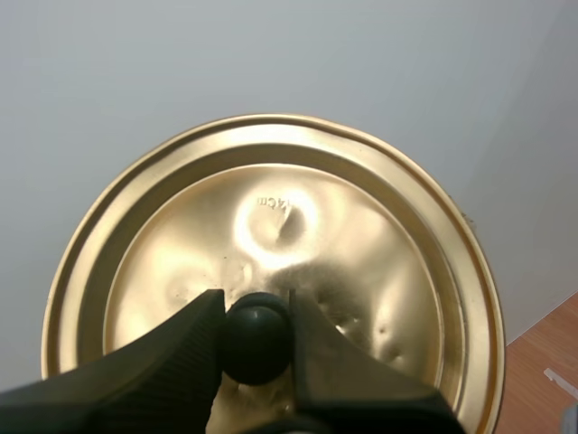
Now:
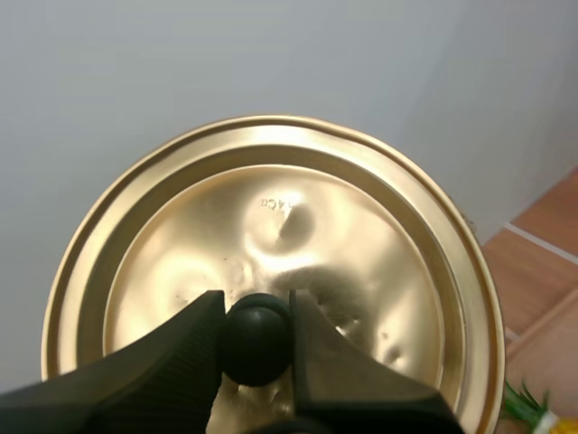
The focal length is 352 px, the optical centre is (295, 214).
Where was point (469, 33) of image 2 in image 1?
[533, 92]
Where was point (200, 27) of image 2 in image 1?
[278, 104]
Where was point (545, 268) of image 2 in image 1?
out of view
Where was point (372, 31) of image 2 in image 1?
[435, 97]
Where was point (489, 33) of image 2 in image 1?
[555, 92]
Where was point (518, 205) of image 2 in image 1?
out of view
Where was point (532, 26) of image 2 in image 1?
out of view
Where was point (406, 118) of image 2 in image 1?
[470, 176]
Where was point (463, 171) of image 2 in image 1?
[533, 227]
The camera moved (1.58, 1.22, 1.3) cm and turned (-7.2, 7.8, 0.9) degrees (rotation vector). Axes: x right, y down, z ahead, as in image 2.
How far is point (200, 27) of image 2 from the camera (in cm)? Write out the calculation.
In image 1: (278, 104)
Lens distortion: small
With the camera's turn undone = (278, 104) rotated by (7.2, -7.8, -0.9) degrees = (225, 51)
Disparity in x = 225 - 200 = 25 px
Pixels from centre = 225 - 295 = -70 px
Depth = (focal length * move right - pixels from centre * move ahead) / disparity = (352 * 1.58 - (-70) * 1.3) / 25 = (556.16 - (-91)) / 25 = 647.16 / 25 = 25.9 cm
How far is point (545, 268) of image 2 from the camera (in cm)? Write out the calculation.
In image 1: out of view, so can't triangulate
Depth by eye ≈ 54.7 cm
